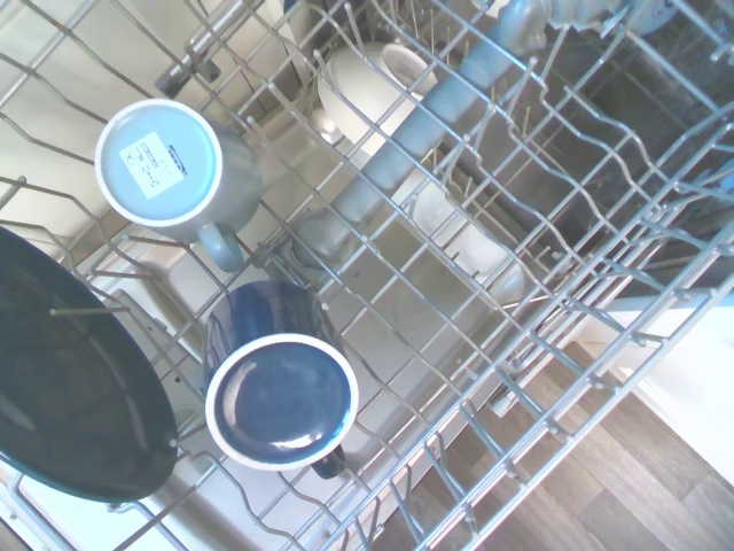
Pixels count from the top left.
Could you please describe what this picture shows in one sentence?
The picture looks down into a dishwasher's wire rack holding upside-down mugs and a dark, round dish, with more white crockery visible below and a wood-look floor at the lower right.

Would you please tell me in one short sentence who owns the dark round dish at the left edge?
I'm afraid I can't tell who owns it from the photo.

What distance separates the dark navy mug at pixel (278, 395) from the camera?
roughly 38.3 cm

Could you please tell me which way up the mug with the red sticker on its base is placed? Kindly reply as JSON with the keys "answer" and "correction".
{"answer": "It is upside down, with its base facing the camera.", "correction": "The sticker on its base is white with dark print, not red."}

